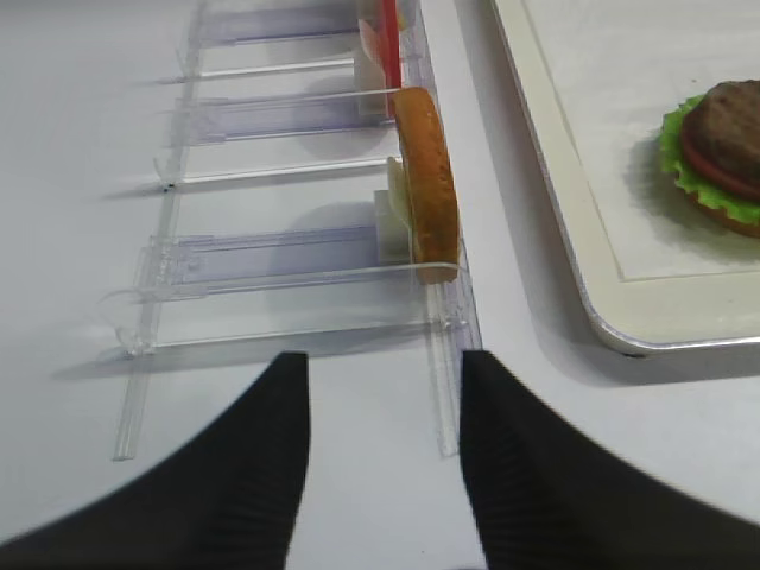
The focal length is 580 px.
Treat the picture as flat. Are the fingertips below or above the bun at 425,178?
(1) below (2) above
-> 1
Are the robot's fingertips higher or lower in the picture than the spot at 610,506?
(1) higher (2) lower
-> 1
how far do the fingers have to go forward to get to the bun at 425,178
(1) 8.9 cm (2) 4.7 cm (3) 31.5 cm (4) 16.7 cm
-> 4
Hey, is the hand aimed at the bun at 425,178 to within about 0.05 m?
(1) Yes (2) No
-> 1
